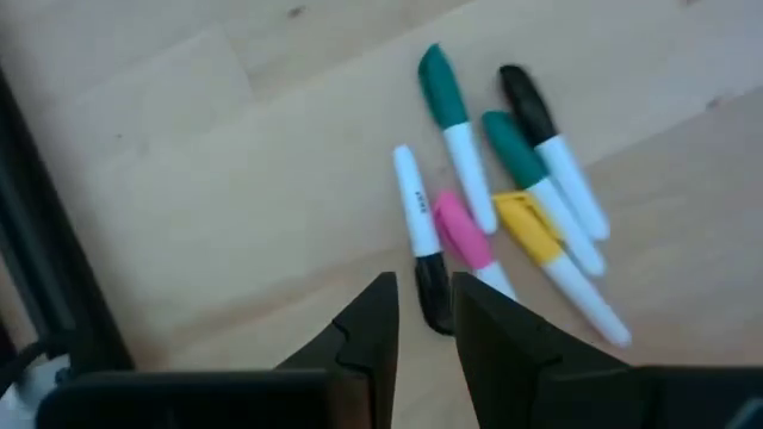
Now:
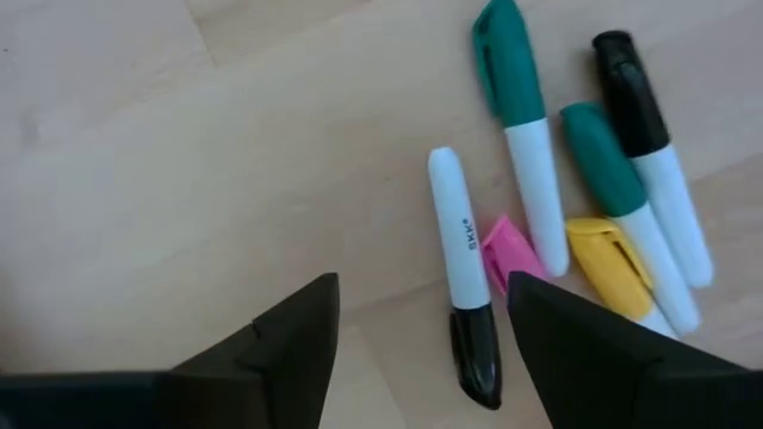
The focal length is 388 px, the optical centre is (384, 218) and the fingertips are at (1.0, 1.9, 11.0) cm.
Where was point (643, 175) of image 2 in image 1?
[542, 157]
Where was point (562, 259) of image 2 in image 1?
[491, 221]
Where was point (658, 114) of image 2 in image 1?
[548, 116]
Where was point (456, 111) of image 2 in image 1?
[410, 122]
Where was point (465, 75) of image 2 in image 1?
[417, 100]
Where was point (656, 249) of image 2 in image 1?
[559, 210]
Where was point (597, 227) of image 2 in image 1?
[513, 194]
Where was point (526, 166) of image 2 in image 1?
[458, 154]
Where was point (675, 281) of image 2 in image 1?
[578, 234]
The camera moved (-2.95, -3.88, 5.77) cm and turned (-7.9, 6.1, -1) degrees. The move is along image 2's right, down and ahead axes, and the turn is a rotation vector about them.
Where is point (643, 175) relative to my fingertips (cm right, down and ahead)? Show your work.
In image 1: (542, 157)
Lens distortion: small
With the camera's turn undone = (542, 157) rotated by (7.9, -6.1, 1) degrees = (501, 106)
Shift in x = 501 - 643 = -142 px
Pixels from centre = 501 - 384 = 117 px
Depth = (focal length * move right - pixels from centre * move ahead) / shift = (388 * (-2.95) - 117 * 5.77) / (-142) = (-1144.6 - 675.09) / (-142) = -1819.69 / (-142) = 12.8 cm
Right of the camera = (x - centre x) * depth / focal length = (643 - 384) * 12.8 / 388 = 8.5 cm
Down from the camera = (y - centre y) * depth / focal length = (175 - 218) * 12.8 / 388 = -1.4 cm
Offset = (right, down, depth) - fingertips = (8.5, -1.4, 12.8) - (1.0, 1.9, 11.0) = (7.5, -3.3, 1.8) cm
Between the fingers? no
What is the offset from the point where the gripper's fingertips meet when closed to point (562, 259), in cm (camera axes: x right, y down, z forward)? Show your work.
In image 1: (491, 221)
Lens distortion: small
With the camera's turn undone = (491, 221) rotated by (7.9, -6.1, 1) degrees = (449, 169)
Shift in x = 449 - 562 = -113 px
Pixels from centre = 449 - 384 = 65 px
Depth = (focal length * move right - pixels from centre * move ahead) / shift = (388 * (-2.95) - 65 * 5.77) / (-113) = (-1144.6 - 375.05) / (-113) = -1519.65 / (-113) = 13.4 cm
Right of the camera = (x - centre x) * depth / focal length = (562 - 384) * 13.4 / 388 = 6.1 cm
Down from the camera = (y - centre y) * depth / focal length = (259 - 218) * 13.4 / 388 = 1.4 cm
Offset = (right, down, depth) - fingertips = (6.1, 1.4, 13.4) - (1.0, 1.9, 11.0) = (5.1, -0.5, 2.4) cm
Between the fingers? no
